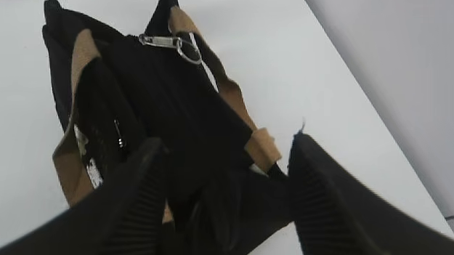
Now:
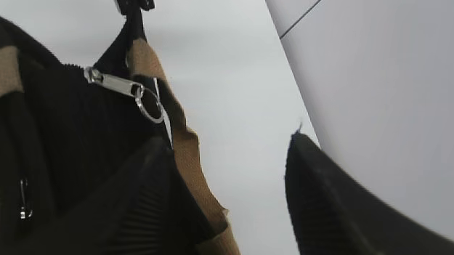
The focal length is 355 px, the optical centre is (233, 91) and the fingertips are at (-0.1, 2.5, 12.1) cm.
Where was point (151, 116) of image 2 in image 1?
[190, 59]
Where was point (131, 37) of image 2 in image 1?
[168, 6]
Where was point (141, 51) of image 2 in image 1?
[177, 14]
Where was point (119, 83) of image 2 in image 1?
[164, 40]
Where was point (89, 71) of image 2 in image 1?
[142, 37]
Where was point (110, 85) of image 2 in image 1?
[158, 43]
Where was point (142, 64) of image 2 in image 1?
[180, 24]
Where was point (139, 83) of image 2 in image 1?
[177, 37]
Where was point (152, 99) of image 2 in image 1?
[189, 47]
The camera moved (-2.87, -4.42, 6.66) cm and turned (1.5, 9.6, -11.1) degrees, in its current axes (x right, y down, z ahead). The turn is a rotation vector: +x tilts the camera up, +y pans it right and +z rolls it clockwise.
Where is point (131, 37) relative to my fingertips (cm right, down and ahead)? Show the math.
In image 1: (168, 6)
Lens distortion: small
Corrected for the turn = (168, 6) rotated by (-1.5, -9.6, 11.1) degrees = (123, -5)
Parallax in y = -5 - 37 = -42 px
Pixels from centre = -5 - 91 = -96 px
Depth = (focal length * move down - pixels from centre * move ahead) / parallax = (355 * (-4.42) - (-96) * 6.66) / (-42) = (-1569.1 - (-639.36)) / (-42) = -929.74 / (-42) = 22.1 cm
Right of the camera = (x - centre x) * depth / focal length = (131 - 233) * 22.1 / 355 = -6.3 cm
Down from the camera = (y - centre y) * depth / focal length = (37 - 91) * 22.1 / 355 = -3.4 cm
From the fingertips = (right, down, depth) - fingertips = (-6.3, -3.4, 22.1) - (-0.1, 2.5, 12.1) = (-6.2, -5.9, 10.0) cm
Between the fingers? no
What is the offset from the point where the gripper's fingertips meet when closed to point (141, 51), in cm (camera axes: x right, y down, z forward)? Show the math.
In image 1: (177, 14)
Lens distortion: small
Corrected for the turn = (177, 14) rotated by (-1.5, -9.6, 11.1) degrees = (131, 5)
Parallax in y = 5 - 51 = -46 px
Pixels from centre = 5 - 91 = -86 px
Depth = (focal length * move down - pixels from centre * move ahead) / parallax = (355 * (-4.42) - (-86) * 6.66) / (-46) = (-1569.1 - (-572.76)) / (-46) = -996.34 / (-46) = 21.7 cm
Right of the camera = (x - centre x) * depth / focal length = (141 - 233) * 21.7 / 355 = -5.6 cm
Down from the camera = (y - centre y) * depth / focal length = (51 - 91) * 21.7 / 355 = -2.4 cm
From the fingertips = (right, down, depth) - fingertips = (-5.6, -2.4, 21.7) - (-0.1, 2.5, 12.1) = (-5.5, -4.9, 9.6) cm
Between the fingers? no
